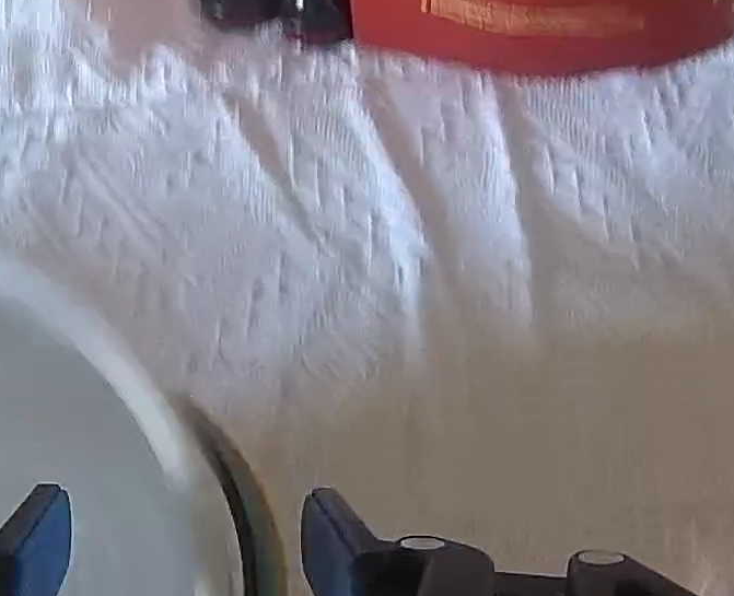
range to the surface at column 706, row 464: 270 mm
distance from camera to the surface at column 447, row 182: 335 mm
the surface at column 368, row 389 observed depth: 290 mm
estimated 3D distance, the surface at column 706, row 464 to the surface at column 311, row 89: 232 mm
